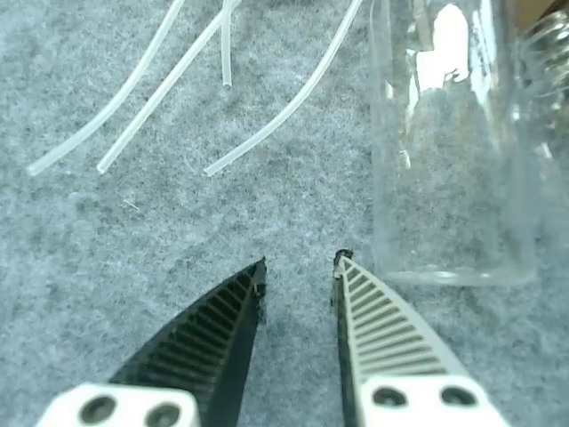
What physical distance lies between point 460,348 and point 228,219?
0.284ft

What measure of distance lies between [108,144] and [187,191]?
3.4 centimetres

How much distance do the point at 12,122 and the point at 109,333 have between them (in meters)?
0.086

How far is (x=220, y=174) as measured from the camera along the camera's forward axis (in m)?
0.140

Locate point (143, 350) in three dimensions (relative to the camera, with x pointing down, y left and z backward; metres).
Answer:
(0.031, 0.031, -0.090)

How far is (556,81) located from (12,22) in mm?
196

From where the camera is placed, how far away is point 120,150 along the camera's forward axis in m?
0.144

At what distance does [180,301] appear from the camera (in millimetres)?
137

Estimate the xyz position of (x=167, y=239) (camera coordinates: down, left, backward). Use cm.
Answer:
(0.9, 4.0, -13.9)

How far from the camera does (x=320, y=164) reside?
13.8 cm

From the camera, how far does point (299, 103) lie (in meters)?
0.141

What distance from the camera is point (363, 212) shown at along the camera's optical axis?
135 mm

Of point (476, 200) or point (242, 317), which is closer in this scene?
point (242, 317)

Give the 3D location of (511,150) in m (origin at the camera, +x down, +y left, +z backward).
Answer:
(-0.020, -0.075, -0.132)

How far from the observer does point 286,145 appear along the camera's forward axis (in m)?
0.140

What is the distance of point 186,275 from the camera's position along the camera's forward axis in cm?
13.8

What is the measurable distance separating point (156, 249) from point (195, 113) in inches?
1.97

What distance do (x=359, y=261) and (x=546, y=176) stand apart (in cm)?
6.7

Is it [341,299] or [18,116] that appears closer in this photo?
[341,299]

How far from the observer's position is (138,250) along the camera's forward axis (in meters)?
0.140
